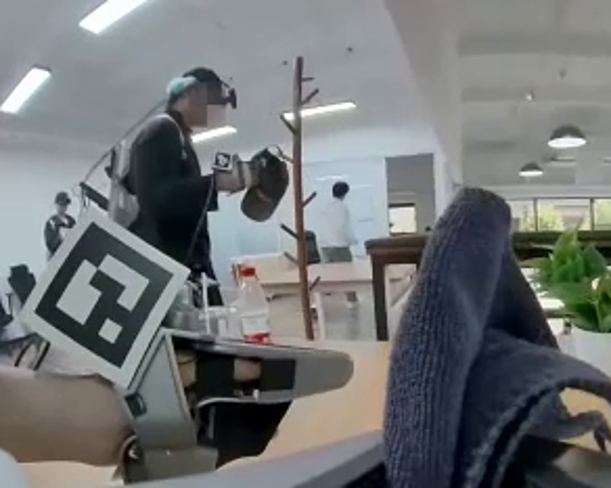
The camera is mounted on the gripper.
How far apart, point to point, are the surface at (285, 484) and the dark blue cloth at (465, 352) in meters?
0.06m
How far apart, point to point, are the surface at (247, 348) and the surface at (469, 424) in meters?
0.13m
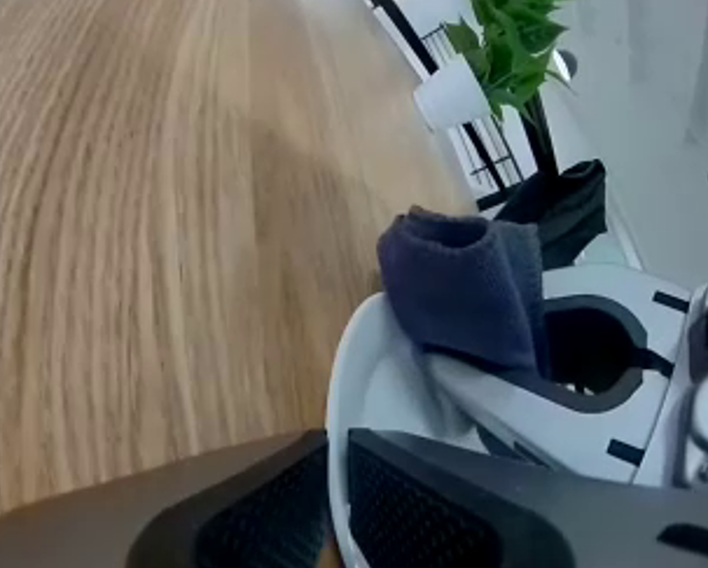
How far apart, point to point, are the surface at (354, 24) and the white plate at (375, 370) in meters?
0.41m
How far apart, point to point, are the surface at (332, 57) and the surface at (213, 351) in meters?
0.26m
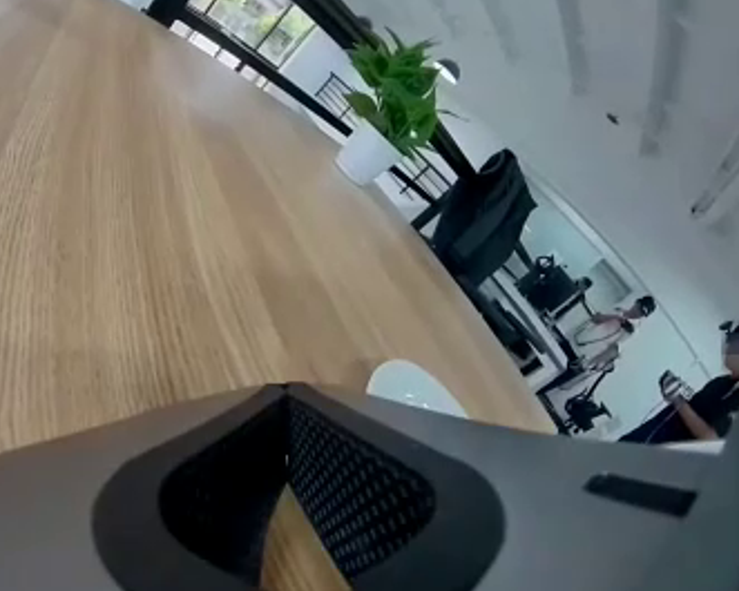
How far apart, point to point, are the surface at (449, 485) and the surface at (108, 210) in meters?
0.16m
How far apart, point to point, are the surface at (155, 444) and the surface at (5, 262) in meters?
0.08m
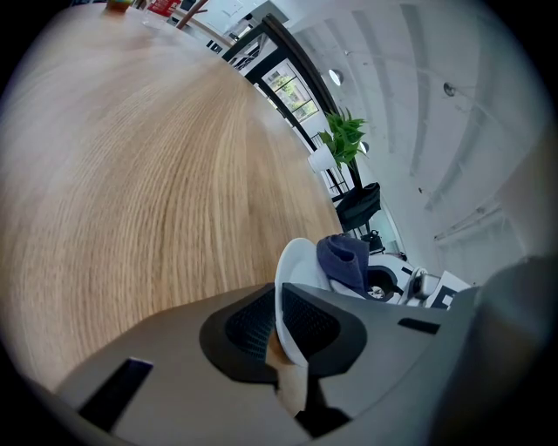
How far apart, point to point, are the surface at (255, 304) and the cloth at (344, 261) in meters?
0.12m
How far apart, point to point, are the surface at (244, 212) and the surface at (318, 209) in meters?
0.27m
